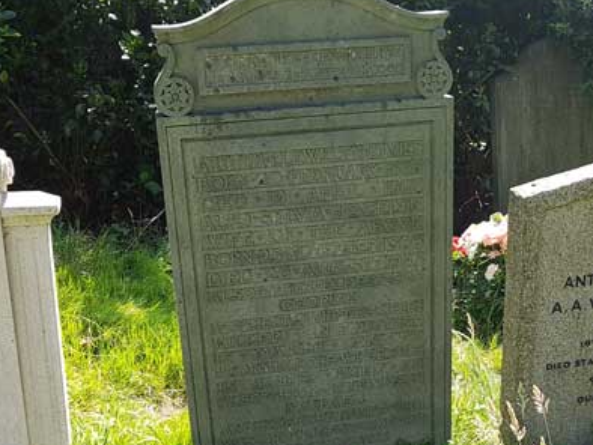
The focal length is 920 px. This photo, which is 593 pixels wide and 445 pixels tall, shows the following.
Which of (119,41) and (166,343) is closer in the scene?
(166,343)

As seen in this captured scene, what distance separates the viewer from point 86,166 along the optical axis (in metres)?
6.94

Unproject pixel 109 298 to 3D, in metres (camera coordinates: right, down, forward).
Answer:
(-1.08, 0.44, 5.34)

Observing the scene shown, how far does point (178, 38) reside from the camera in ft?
10.6

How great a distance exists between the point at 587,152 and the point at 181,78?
392 centimetres

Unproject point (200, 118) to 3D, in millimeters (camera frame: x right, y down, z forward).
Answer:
(-333, -364, 3246)

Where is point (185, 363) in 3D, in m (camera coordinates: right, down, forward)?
(-0.42, 0.54, 3.51)

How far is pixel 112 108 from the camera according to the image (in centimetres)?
673

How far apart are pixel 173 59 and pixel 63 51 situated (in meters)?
3.73

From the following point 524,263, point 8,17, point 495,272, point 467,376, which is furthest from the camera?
point 8,17

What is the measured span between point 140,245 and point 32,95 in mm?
1482

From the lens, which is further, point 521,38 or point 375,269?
point 521,38

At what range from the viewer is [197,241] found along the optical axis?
3377 millimetres

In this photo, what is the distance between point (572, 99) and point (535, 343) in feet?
10.7

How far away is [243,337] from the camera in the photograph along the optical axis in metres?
3.52

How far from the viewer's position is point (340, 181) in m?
3.44

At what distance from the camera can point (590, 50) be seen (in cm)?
598

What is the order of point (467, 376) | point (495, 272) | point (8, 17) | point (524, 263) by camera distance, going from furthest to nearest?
point (8, 17) > point (495, 272) > point (467, 376) > point (524, 263)

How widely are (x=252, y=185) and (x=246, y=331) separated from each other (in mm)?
575

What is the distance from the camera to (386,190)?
3.48 meters

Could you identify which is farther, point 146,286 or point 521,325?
point 146,286

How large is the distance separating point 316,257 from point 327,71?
700mm

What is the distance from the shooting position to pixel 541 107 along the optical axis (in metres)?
6.28
